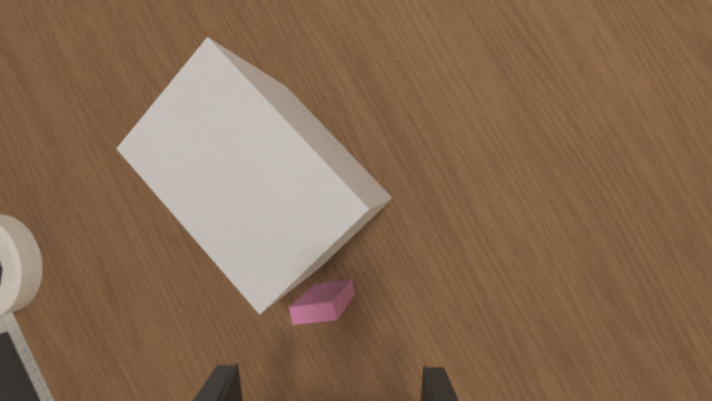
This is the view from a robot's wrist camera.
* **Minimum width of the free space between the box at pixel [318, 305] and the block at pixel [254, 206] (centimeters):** 1.2
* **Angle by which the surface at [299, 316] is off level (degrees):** 1
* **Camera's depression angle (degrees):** 78
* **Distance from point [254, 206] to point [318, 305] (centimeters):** 7.9
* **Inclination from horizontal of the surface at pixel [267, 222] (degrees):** 0
